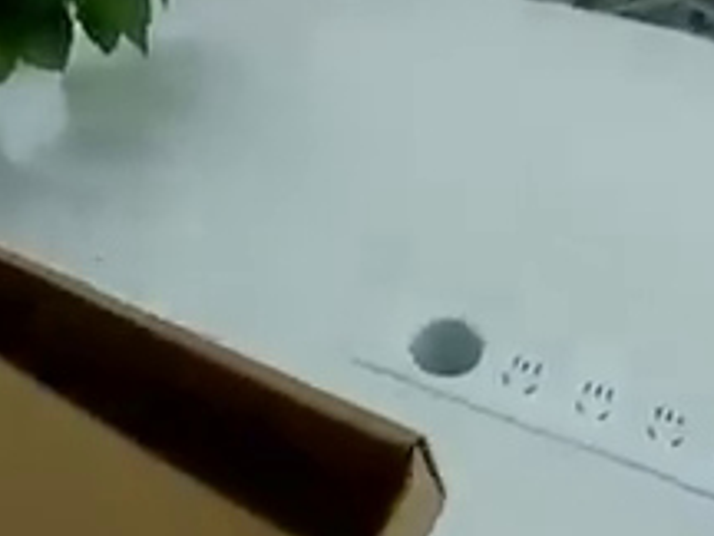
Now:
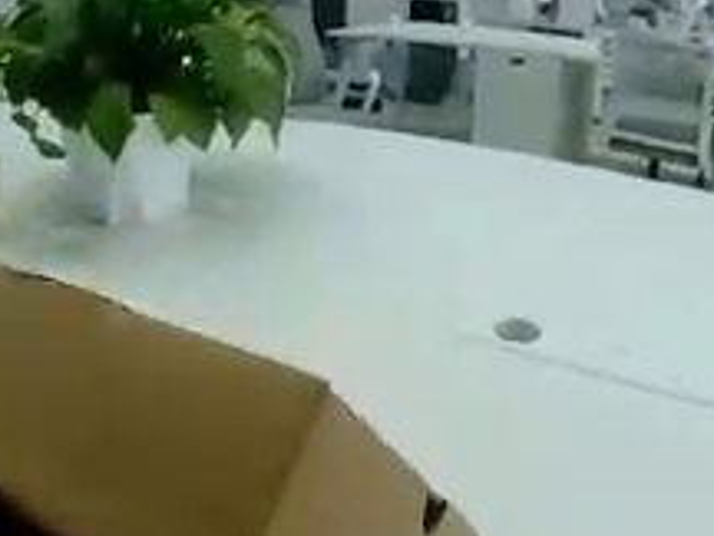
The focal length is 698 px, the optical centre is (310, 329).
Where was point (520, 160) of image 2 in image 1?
[499, 6]
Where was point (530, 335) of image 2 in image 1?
[465, 359]
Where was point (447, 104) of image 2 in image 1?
out of view
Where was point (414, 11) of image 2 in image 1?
out of view
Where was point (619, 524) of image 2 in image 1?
out of view
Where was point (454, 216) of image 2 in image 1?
[398, 112]
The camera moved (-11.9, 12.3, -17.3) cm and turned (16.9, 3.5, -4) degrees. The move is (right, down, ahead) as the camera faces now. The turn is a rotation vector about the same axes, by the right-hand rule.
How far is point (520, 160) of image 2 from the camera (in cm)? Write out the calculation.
Same point in image 1: (499, 6)
Lens distortion: too large to triangulate
Estimated depth ≈ 102.2 cm
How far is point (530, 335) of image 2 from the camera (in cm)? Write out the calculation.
Same point in image 1: (465, 359)
Lens distortion: too large to triangulate
Estimated depth ≈ 53.7 cm
